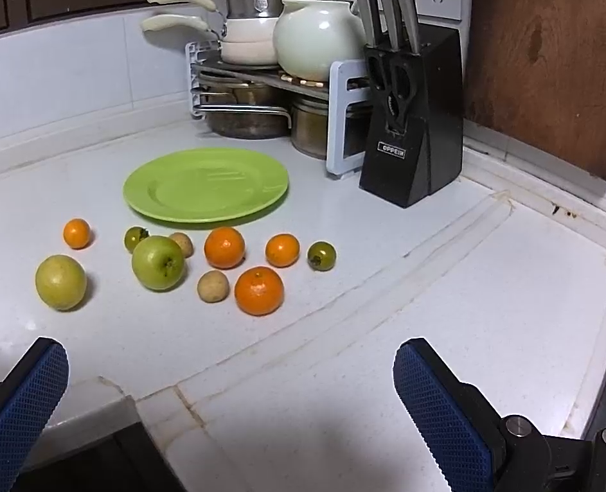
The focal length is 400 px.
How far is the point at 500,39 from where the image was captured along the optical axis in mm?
450

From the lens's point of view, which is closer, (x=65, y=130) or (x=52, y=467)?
(x=52, y=467)

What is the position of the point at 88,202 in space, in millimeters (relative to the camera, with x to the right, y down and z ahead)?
(-290, -58, 482)

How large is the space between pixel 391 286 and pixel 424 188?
19.7cm

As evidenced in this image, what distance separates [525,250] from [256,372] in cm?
36.1

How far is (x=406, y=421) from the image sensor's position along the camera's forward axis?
257 mm

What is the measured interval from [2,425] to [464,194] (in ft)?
1.937

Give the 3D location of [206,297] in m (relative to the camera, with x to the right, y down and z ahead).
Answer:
(-0.083, 0.046, 0.338)

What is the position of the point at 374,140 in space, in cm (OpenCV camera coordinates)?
(9.8, -13.6, 50.6)

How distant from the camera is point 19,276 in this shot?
1.122 feet

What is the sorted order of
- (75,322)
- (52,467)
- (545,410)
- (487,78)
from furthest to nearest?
(487,78), (75,322), (545,410), (52,467)

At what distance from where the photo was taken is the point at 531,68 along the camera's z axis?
43.6 cm

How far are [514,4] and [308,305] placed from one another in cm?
47.3

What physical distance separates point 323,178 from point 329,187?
0.090 ft

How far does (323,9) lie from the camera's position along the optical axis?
0.465 metres

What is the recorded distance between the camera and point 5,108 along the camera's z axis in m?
0.522

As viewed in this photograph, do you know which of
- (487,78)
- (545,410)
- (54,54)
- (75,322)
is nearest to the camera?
(545,410)

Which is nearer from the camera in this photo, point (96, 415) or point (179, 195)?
point (96, 415)

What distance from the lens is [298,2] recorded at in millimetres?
464

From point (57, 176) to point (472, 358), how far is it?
62.6 cm

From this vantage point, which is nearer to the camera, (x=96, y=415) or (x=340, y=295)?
(x=96, y=415)

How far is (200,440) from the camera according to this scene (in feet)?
0.768

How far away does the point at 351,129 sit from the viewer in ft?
1.774
